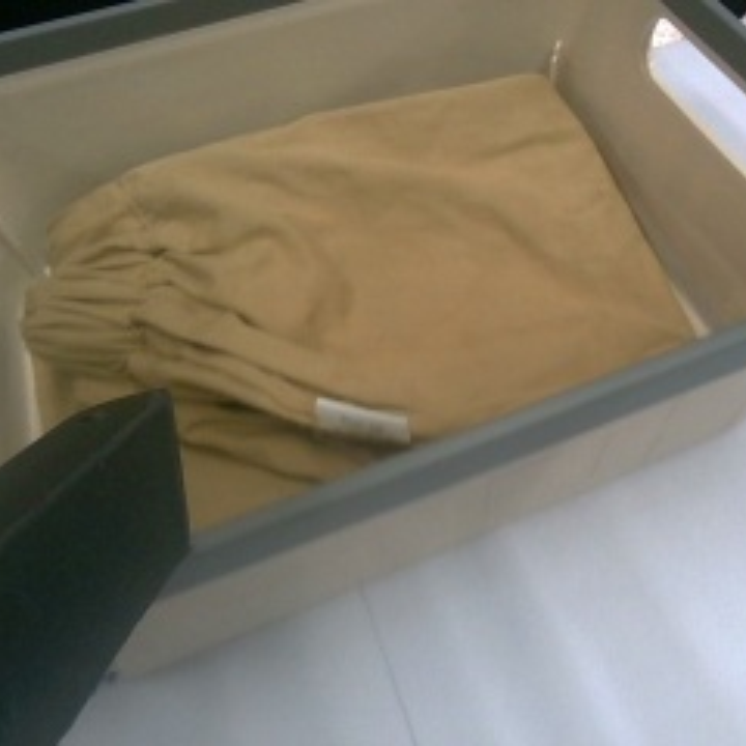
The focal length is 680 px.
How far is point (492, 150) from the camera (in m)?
0.262
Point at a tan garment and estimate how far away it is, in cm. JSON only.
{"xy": [380, 256], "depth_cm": 23.9}
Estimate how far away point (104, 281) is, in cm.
21.4
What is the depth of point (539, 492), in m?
0.194
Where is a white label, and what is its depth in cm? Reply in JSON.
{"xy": [349, 421], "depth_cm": 19.4}
